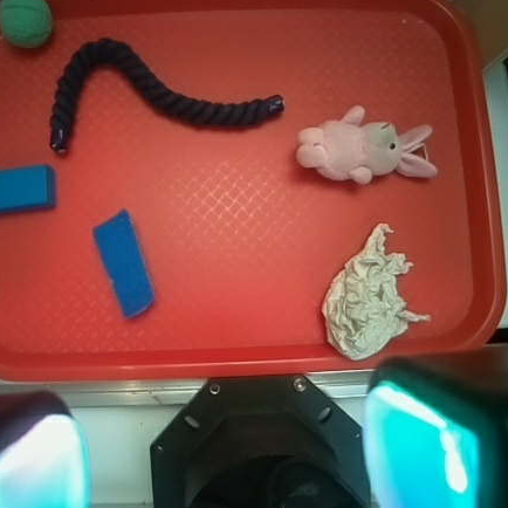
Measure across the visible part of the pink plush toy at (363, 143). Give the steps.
True span ~ 5.3 cm
Endpoints: (360, 106), (368, 182)
Span in the image = sqrt((368 - 360)**2 + (182 - 106)**2) = 76 px
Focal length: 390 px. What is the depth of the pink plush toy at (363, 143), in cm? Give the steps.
Distance = focal length * true span / span in the image = 390 * 5.3 / 76 = 27.2 cm
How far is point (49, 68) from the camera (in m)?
0.289
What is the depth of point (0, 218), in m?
0.282
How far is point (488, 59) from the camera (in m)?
0.265
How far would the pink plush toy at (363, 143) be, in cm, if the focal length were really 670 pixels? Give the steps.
Distance = focal length * true span / span in the image = 670 * 5.3 / 76 = 46.7 cm
